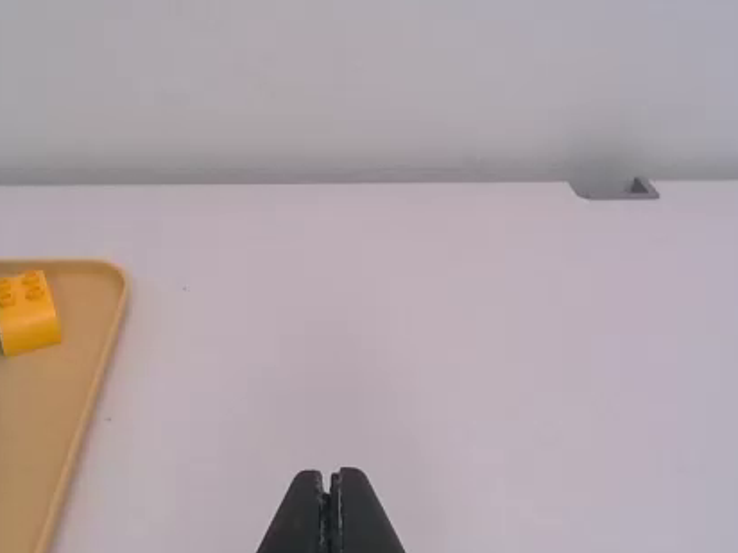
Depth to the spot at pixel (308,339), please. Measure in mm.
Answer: 401 millimetres.
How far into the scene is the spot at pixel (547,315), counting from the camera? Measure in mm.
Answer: 431 millimetres.
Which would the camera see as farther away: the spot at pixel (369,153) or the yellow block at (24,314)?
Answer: The spot at pixel (369,153).
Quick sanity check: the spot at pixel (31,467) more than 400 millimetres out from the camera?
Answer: No.
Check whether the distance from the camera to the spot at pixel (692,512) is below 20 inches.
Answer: Yes.
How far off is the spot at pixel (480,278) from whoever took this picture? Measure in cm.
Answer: 46 centimetres.
